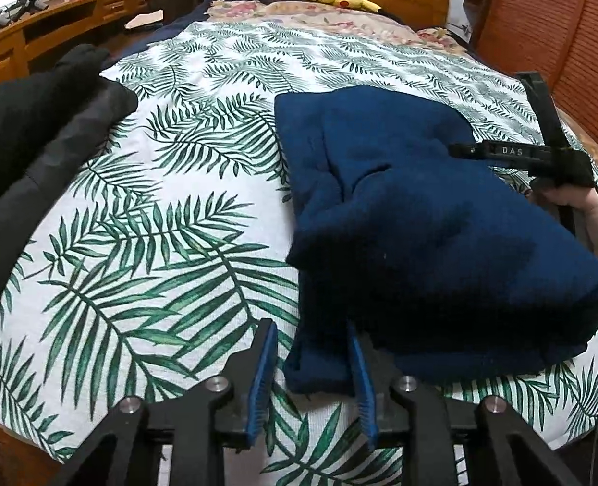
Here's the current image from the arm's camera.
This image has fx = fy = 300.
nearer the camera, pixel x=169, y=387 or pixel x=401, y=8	pixel x=169, y=387
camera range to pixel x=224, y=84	37.4 cm
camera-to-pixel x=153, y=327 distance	12.4 cm
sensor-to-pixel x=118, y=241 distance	16.4 cm
